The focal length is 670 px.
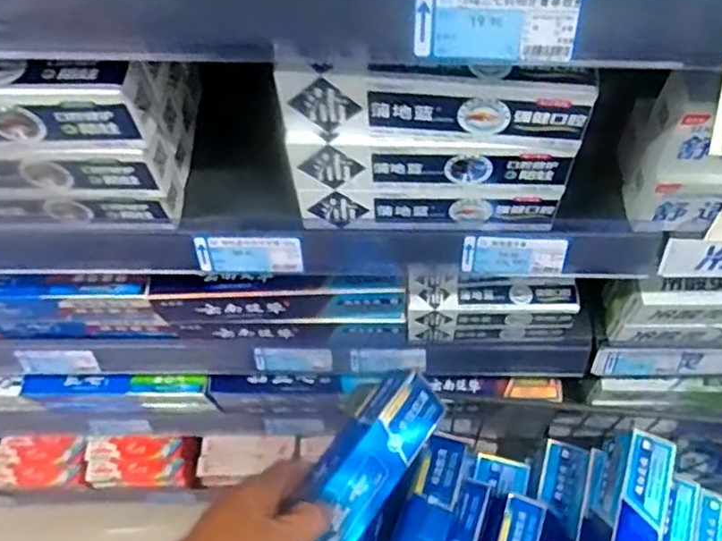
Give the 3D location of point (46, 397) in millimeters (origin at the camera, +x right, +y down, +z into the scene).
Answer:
(-403, 165, 903)

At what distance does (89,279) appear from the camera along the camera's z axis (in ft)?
2.126

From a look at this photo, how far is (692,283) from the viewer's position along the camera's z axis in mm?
626

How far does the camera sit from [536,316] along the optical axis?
2.154ft

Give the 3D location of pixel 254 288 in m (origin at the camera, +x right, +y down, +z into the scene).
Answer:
(-0.098, 0.017, 0.640)

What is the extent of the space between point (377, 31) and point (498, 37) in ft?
0.279

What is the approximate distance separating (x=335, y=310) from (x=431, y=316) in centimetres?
9.5

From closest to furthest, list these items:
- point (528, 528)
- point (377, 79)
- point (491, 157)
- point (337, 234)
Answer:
point (377, 79)
point (491, 157)
point (337, 234)
point (528, 528)

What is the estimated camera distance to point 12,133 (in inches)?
17.16

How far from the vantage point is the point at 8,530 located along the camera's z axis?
155.1 centimetres

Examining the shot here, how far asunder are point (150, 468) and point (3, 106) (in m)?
0.811

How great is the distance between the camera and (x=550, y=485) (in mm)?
669

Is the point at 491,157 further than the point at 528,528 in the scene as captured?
No

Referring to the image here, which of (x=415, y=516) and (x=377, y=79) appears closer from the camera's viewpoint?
(x=377, y=79)

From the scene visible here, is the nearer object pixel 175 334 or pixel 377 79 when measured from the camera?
pixel 377 79

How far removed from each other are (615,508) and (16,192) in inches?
20.88

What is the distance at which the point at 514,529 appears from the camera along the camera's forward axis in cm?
61.3

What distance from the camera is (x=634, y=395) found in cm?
87.2

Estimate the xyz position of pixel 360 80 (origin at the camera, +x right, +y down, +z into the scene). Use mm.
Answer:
(0, -113, 407)

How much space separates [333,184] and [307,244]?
0.258 ft

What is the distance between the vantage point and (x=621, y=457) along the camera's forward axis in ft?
1.917

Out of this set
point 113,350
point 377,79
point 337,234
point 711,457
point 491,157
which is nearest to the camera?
point 377,79

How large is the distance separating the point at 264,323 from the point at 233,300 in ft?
0.161
